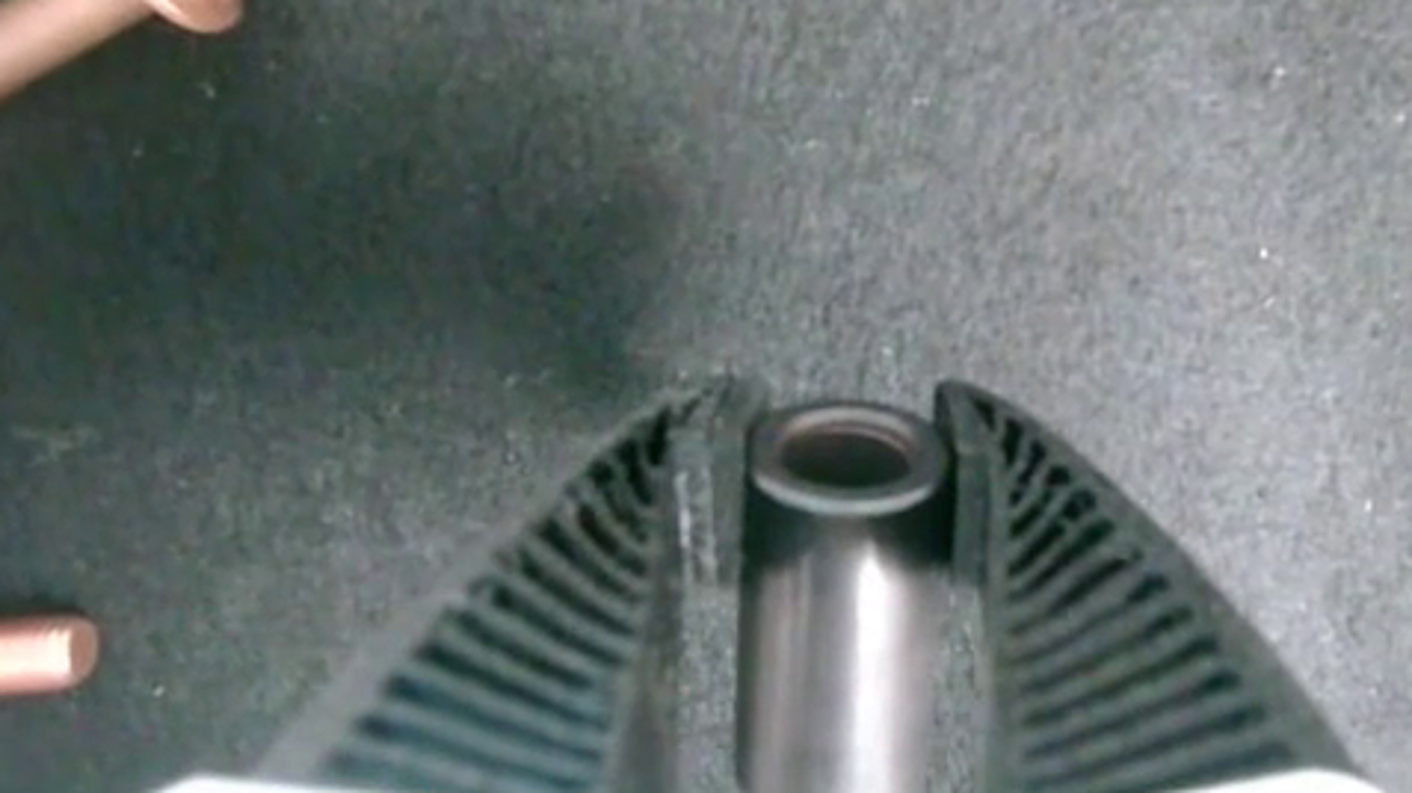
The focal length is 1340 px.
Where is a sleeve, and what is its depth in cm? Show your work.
Position in the image: (839, 631)
Edge pixels: (741, 619), (939, 623)
Apparent size = √((939 - 741)² + (623 - 619)²) = 198 px
Real size ≈ 1.8 cm
Depth = focal length · real size / apparent size = 1340 · 1.8 / 198 = 12.2 cm
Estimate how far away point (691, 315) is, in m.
0.18
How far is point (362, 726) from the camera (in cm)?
8.5
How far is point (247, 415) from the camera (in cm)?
18.3
